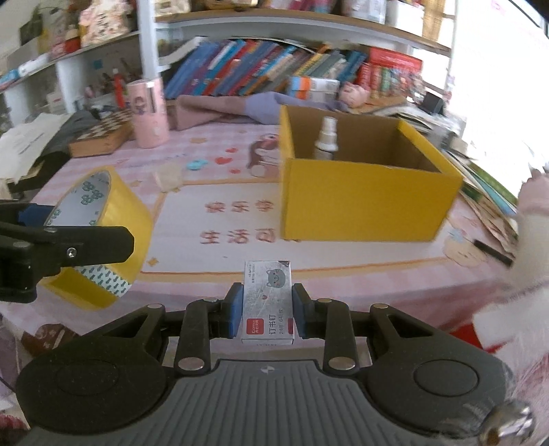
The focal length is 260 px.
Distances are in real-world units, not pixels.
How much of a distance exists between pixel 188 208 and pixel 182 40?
0.80 metres

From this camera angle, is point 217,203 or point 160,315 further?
point 217,203

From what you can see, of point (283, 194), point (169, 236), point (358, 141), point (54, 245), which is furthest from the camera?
point (358, 141)

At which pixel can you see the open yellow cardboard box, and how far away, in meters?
[360, 202], 0.291 meters

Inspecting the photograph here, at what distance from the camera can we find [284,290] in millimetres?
136

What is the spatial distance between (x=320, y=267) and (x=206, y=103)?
21.63 inches

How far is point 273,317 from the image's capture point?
0.410 feet

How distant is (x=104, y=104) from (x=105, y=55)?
268 mm

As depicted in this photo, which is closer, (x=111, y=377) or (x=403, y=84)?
(x=111, y=377)

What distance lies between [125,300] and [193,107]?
551 mm

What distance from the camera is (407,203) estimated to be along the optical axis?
0.29m

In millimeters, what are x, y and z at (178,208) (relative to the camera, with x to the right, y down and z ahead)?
(-134, -31, 380)

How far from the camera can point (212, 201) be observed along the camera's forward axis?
15.48 inches

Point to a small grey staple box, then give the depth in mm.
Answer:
(268, 298), 132 mm

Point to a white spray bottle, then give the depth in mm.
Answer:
(326, 137), 370 mm

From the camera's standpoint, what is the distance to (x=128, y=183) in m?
0.43

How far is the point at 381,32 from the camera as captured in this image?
0.59 metres

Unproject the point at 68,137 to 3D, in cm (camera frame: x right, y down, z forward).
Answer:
(-56.6, -26.3, 53.5)

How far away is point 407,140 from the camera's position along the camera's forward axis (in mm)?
398

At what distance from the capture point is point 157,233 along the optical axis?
0.34 m
